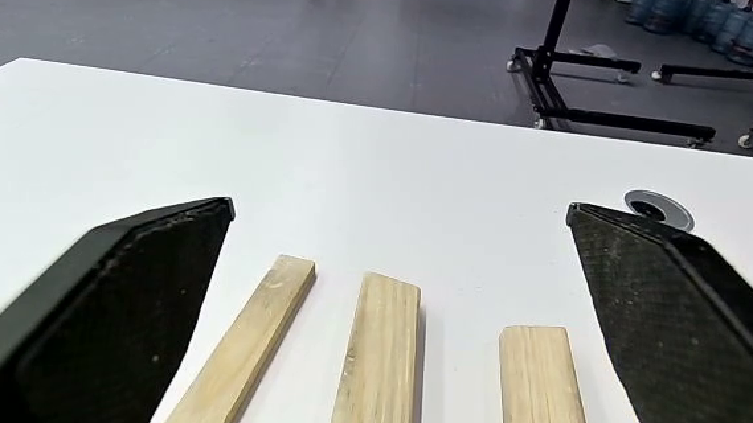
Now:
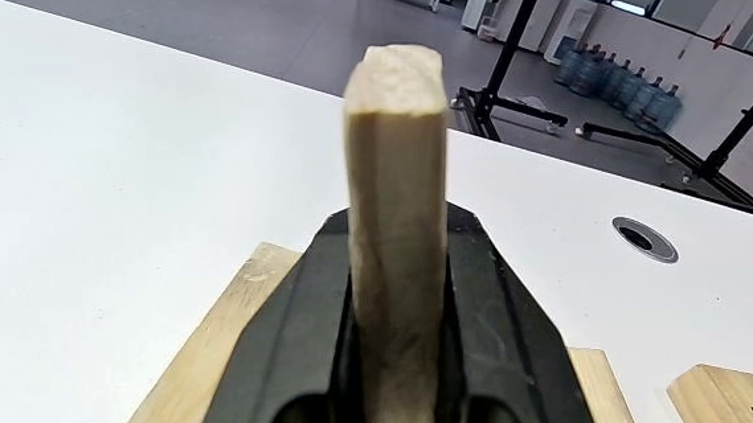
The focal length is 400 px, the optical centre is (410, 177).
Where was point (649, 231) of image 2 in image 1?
[665, 202]
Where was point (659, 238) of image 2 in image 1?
[676, 208]
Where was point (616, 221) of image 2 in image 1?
[629, 195]
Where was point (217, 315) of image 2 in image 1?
[245, 315]
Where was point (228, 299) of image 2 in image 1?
[253, 303]
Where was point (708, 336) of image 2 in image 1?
hidden
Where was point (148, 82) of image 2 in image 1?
[199, 121]
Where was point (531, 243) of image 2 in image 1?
[528, 229]
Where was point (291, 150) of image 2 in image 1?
[313, 166]
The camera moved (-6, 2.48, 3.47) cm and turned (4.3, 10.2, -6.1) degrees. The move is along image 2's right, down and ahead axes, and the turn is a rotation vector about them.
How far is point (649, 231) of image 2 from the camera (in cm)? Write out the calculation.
Match in image 1: (665, 202)
Lens distortion: small
With the camera's turn undone = (665, 202) rotated by (-4.3, -10.2, 6.1) degrees = (571, 250)
Shift in x = 571 - 649 = -78 px
Pixels from centre = 571 - 410 = 161 px
Depth = (focal length * move right - pixels from centre * move ahead) / shift = (400 * (-6) - 161 * 3.47) / (-78) = (-2400 - 558.67) / (-78) = -2958.67 / (-78) = 37.9 cm
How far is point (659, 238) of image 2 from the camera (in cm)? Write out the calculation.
Match in image 1: (676, 208)
Lens distortion: small
With the camera's turn undone = (676, 208) rotated by (-4.3, -10.2, 6.1) degrees = (580, 256)
Shift in x = 580 - 659 = -79 px
Pixels from centre = 580 - 410 = 170 px
Depth = (focal length * move right - pixels from centre * move ahead) / shift = (400 * (-6) - 170 * 3.47) / (-79) = (-2400 - 589.9) / (-79) = -2989.9 / (-79) = 37.8 cm
